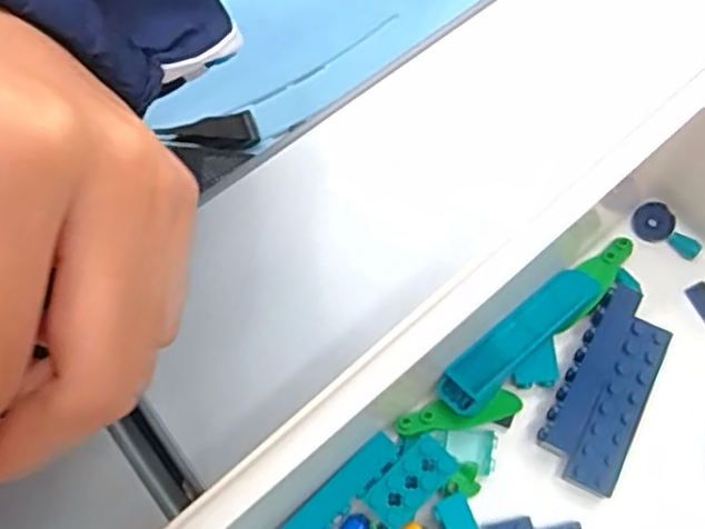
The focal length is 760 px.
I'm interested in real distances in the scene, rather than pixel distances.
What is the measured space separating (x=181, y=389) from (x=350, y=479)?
0.235ft

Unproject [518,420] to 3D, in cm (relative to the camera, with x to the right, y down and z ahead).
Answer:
(6.0, 5.6, 27.3)

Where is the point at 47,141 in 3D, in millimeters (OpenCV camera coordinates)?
(-54, -22, 134)

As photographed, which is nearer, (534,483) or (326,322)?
(534,483)

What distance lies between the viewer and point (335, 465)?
0.869 ft

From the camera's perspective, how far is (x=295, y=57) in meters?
0.637

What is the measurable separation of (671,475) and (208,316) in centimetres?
17.9

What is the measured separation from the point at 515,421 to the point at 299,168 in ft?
0.429

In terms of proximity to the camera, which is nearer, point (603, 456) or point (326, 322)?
point (603, 456)

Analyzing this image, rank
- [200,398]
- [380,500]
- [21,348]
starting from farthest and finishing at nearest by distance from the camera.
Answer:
[200,398]
[380,500]
[21,348]

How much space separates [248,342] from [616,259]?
0.143 m

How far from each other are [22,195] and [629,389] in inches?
8.38

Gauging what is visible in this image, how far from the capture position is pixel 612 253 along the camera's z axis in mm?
283

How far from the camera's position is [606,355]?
0.270 m

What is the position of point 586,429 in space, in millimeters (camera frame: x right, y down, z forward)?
(82, 58, 265)

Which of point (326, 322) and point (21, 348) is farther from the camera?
point (326, 322)

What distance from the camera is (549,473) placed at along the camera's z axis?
0.881 ft

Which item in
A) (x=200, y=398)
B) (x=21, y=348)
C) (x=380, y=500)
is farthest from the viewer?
(x=200, y=398)

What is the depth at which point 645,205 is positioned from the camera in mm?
292

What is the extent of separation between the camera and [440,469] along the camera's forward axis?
0.253 meters

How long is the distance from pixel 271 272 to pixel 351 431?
7.1 centimetres

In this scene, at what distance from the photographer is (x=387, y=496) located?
0.252 metres

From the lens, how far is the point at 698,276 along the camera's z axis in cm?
28.4
